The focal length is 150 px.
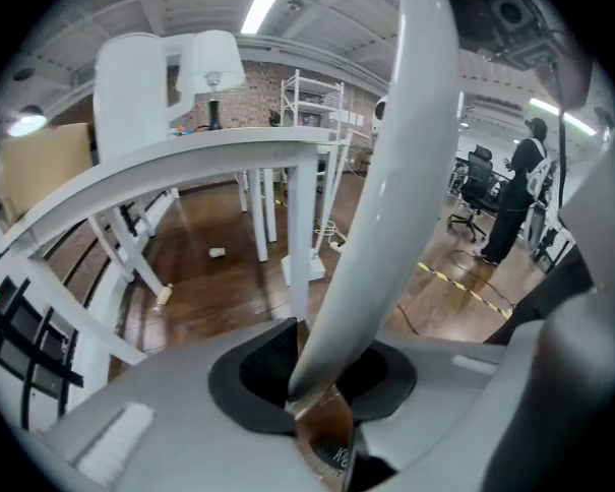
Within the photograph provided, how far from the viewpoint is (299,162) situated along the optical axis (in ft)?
0.99

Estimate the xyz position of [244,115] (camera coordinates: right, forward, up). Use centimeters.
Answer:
(-113.6, 214.4, 236.9)

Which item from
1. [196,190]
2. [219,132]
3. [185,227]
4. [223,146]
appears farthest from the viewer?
[196,190]

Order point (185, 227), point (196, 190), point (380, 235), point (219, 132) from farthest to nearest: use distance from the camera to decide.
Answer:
point (196, 190) → point (185, 227) → point (219, 132) → point (380, 235)

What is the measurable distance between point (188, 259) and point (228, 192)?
1.68 meters

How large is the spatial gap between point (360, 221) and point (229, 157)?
0.28 metres

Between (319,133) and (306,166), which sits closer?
(319,133)

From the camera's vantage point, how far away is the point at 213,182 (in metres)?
2.58

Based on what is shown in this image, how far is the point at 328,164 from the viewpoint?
3.593 feet

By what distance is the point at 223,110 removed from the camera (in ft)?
6.26

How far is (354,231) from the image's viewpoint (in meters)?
0.06

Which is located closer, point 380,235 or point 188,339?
point 380,235

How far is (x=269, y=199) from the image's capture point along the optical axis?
103.7cm

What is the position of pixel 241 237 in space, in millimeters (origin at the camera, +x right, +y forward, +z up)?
(-582, 1285, 76)

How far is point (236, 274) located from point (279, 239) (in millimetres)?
480

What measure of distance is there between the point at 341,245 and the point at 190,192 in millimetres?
2930

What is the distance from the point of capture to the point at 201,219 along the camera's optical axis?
1.55 meters

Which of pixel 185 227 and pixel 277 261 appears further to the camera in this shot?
pixel 185 227

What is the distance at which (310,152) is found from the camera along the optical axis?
303 mm

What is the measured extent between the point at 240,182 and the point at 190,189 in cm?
175.3

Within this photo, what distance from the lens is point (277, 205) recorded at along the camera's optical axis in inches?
73.71

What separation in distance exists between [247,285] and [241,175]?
3.992ft

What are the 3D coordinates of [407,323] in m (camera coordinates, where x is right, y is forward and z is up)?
(0.545, 0.706, -0.428)
